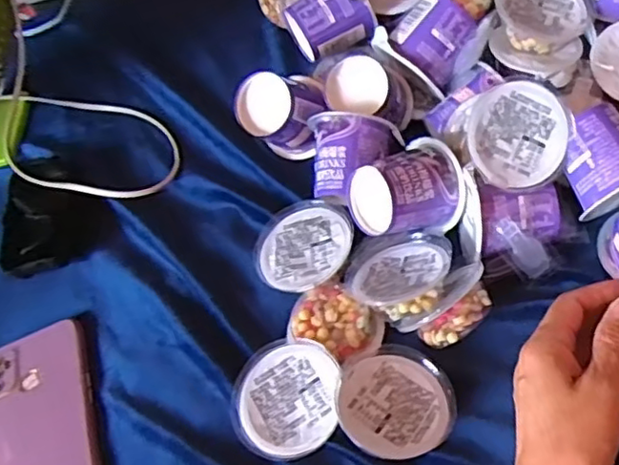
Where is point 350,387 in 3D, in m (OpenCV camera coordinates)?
(0.026, 0.095, 0.384)

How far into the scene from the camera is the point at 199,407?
44.1 centimetres

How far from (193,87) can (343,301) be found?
29.5 centimetres

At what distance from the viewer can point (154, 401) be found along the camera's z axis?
1.495 feet

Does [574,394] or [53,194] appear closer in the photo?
[574,394]

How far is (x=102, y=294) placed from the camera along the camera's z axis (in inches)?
20.71

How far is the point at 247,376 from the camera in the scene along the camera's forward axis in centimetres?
42.2

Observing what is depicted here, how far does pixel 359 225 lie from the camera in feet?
1.451

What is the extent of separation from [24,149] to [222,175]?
21.0 centimetres

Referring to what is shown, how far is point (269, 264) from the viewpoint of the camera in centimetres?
45.8

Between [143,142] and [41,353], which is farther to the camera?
[143,142]

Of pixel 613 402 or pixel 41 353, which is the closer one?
pixel 613 402

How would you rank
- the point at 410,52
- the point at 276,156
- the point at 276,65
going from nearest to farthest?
the point at 410,52 → the point at 276,156 → the point at 276,65

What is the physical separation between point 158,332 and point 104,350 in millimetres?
44

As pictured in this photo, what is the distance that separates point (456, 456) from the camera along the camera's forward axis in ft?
1.212

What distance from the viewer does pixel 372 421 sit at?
37.2 centimetres

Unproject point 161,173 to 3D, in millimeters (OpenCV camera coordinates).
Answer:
(-126, -51, 583)

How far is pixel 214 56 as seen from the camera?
65.0 centimetres

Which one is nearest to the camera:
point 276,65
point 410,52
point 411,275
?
point 411,275

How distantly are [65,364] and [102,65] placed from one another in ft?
1.151

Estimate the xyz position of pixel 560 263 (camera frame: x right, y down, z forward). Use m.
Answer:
(0.175, 0.021, 0.417)

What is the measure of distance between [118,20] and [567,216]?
54.9 cm

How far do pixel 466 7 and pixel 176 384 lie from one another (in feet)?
1.145
